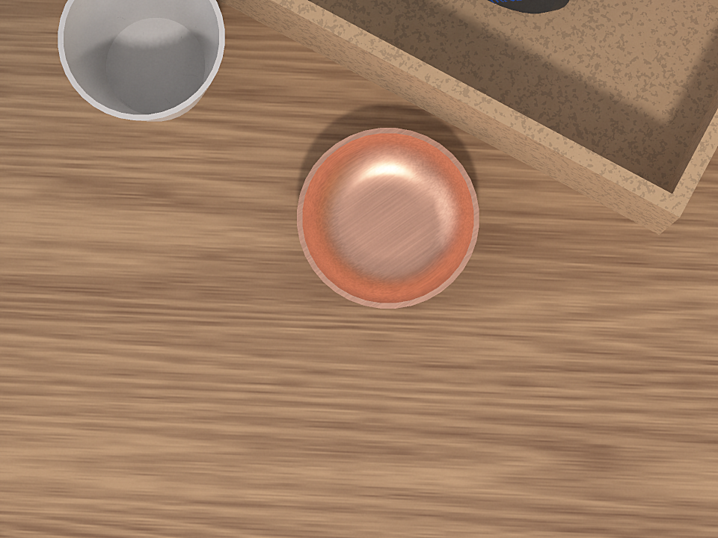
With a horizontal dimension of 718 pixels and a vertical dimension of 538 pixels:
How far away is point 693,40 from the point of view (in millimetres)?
1147

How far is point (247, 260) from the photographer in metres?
1.14

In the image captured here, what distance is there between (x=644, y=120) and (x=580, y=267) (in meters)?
0.09

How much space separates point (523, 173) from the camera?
1.14m

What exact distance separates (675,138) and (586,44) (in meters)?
0.07

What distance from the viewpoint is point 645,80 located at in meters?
1.15

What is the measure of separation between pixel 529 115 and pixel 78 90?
25.6cm

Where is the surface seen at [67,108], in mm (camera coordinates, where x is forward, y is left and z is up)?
(1147, 166, 91)

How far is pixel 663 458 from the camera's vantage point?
3.691 ft

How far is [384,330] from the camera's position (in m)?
1.13

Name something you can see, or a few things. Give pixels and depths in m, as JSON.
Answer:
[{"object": "cup", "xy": [141, 54], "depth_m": 1.146}]

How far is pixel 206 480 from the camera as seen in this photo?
1.12m

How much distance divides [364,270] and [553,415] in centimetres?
13.3

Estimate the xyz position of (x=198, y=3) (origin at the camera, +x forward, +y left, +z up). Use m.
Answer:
(1.098, 0.087, 0.145)

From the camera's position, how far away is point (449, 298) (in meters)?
1.14
